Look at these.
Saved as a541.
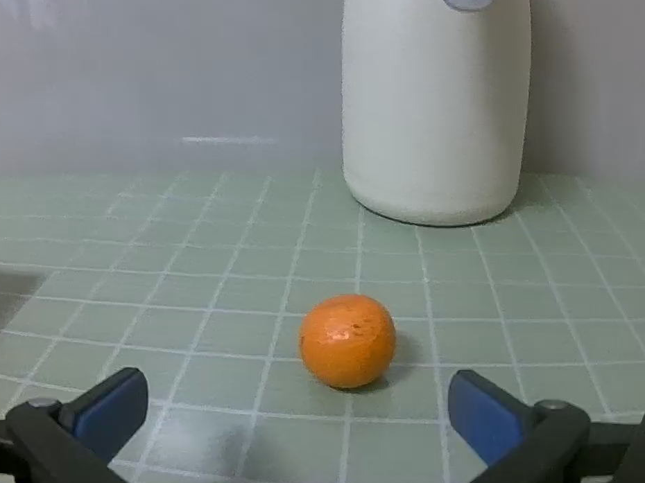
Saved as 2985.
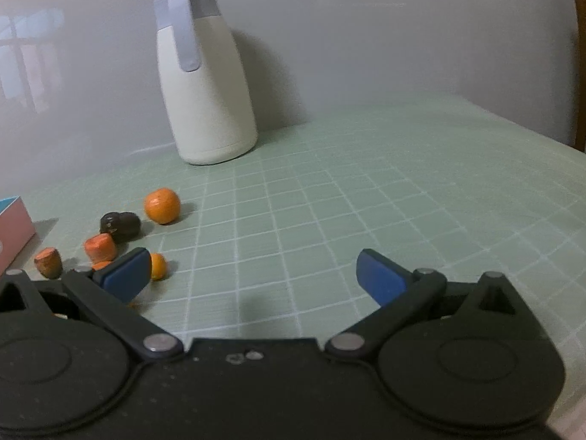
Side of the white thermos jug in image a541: right.
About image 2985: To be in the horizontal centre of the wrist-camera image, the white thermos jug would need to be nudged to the right.
